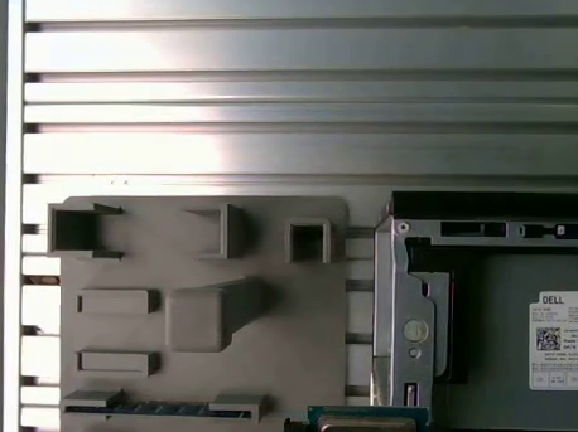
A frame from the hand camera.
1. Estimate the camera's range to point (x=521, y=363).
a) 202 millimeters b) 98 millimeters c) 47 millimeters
a) 202 millimeters
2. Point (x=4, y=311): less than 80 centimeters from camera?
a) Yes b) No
a) Yes
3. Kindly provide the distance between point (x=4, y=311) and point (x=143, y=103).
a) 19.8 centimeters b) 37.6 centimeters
a) 19.8 centimeters
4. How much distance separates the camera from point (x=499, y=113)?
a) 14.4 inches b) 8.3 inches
a) 14.4 inches
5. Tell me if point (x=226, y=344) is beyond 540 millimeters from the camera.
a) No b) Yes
a) No
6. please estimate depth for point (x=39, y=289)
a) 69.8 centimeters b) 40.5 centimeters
b) 40.5 centimeters
